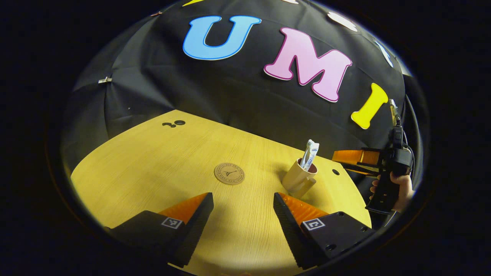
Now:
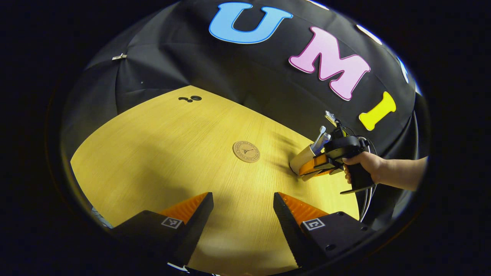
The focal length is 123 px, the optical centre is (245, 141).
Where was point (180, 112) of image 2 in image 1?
[163, 137]
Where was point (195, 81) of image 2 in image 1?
[179, 105]
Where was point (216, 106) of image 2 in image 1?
[199, 128]
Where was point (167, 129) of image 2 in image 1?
[149, 155]
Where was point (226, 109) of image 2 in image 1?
[210, 131]
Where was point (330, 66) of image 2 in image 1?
[308, 67]
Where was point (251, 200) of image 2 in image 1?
[234, 224]
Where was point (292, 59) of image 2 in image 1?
[267, 67]
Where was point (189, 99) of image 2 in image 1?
[173, 124]
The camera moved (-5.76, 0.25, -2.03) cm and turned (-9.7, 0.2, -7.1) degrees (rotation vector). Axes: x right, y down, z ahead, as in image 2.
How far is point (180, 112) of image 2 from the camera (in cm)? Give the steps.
In image 1: (163, 137)
Lens distortion: too large to triangulate
Depth by eye ≈ 37.3 cm
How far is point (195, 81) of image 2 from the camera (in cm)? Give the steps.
In image 1: (179, 105)
Lens distortion: too large to triangulate
Depth by eye ≈ 54.2 cm
